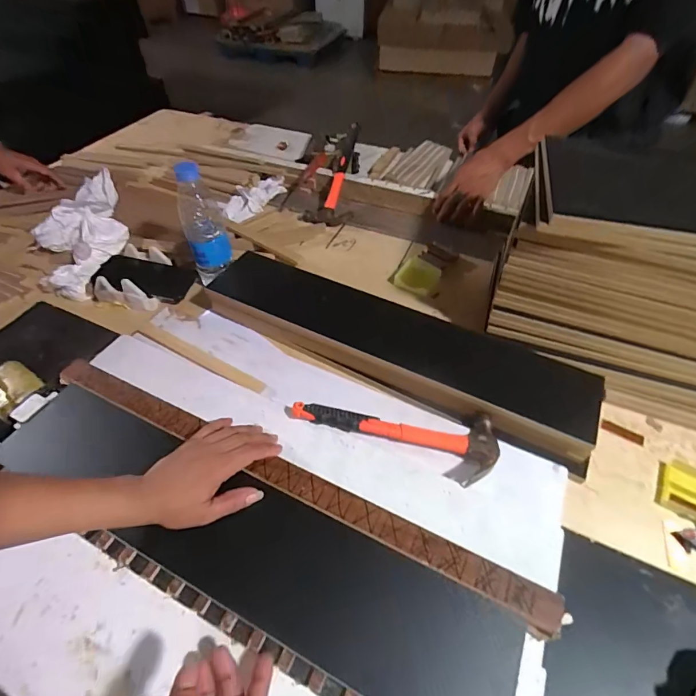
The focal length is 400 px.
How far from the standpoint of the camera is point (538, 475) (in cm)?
47.1

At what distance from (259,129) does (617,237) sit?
947 millimetres

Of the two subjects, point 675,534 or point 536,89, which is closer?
point 675,534

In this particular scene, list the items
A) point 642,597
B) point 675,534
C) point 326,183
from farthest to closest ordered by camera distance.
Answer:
point 326,183 > point 675,534 > point 642,597

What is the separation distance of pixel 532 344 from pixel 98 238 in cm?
75.4

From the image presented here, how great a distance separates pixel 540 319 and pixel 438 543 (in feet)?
1.17

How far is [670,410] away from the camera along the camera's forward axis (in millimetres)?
560

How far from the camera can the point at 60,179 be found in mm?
860

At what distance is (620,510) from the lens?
0.47 m

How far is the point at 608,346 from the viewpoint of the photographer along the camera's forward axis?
562mm

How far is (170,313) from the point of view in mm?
642

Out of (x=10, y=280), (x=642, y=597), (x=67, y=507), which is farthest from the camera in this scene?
(x=10, y=280)

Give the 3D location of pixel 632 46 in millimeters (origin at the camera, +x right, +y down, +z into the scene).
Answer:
(465, -494, 652)

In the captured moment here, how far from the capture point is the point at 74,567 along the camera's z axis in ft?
1.33

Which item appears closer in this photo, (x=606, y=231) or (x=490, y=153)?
(x=606, y=231)

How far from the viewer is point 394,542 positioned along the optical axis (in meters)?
0.40

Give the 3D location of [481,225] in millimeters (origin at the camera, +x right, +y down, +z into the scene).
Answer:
(280, -256, 835)

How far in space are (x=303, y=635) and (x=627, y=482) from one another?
1.373 feet

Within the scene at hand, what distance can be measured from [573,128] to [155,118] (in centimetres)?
103.9

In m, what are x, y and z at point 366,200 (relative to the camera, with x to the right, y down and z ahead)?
(0.039, -0.319, 0.864)

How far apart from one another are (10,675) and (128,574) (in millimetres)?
110

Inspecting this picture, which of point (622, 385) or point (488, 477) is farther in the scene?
point (622, 385)

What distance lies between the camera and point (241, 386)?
1.776 ft
